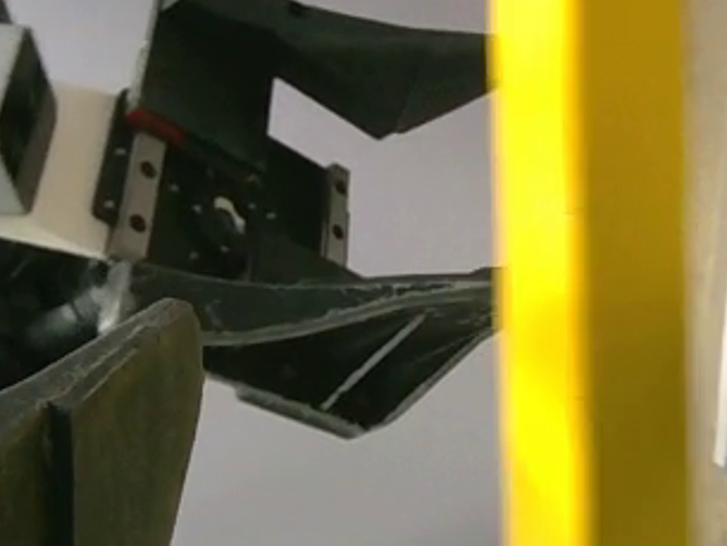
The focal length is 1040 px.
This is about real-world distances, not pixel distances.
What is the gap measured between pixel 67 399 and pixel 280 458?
0.769 m

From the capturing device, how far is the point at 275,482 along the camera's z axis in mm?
866

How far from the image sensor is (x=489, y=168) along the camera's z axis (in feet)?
2.812

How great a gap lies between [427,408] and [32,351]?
1.721 ft

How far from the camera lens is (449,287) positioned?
29.9 centimetres

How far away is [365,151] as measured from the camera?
0.832 meters

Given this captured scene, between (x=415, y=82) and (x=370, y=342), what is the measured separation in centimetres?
10.0

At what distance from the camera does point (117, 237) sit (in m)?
0.317

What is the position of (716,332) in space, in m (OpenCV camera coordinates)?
(0.241, 0.041, 0.689)

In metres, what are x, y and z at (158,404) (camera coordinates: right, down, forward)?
(-0.025, 0.016, 0.131)

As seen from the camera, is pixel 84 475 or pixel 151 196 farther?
pixel 151 196

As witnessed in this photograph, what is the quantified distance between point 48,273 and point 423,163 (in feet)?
1.629

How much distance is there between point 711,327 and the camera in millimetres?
700

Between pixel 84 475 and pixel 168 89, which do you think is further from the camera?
pixel 168 89

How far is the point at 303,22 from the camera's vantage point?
13.99 inches

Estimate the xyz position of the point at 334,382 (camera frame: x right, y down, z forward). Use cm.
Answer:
(-0.8, 3.3, 32.5)

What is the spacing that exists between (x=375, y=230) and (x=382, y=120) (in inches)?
18.43

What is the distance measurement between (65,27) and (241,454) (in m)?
0.354

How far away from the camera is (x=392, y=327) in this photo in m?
0.312

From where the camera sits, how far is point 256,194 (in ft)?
1.175
